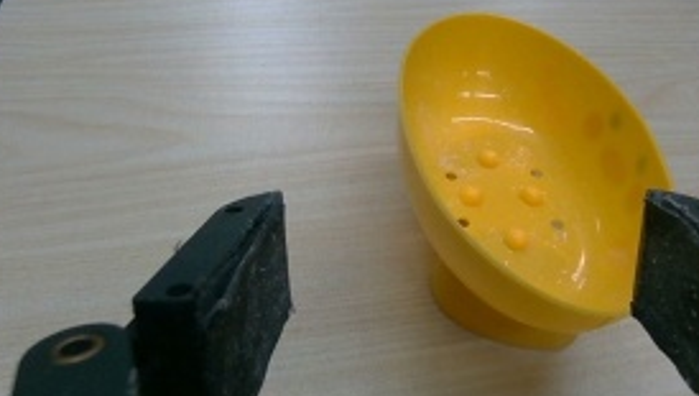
Measured point to point, the dish seen at <519, 187> and the surface at <360, 93> are 99 mm apart.
Seen from the camera, the dish seen at <519, 187> lies at a depth of 186 mm.
Along the camera's viewing axis, the surface at <360, 93> is 257 mm out.
Looking at the surface at <24, 169> and the surface at <327, 37>, the one further back is the surface at <327, 37>.
Measured from the camera, the surface at <547, 42> is 193 mm away.
The Euclidean distance from the surface at <24, 169> to the surface at <547, 42> measures 191 mm.
The straight-line distance between the surface at <394, 220> and the surface at <34, 157> is 131 mm.
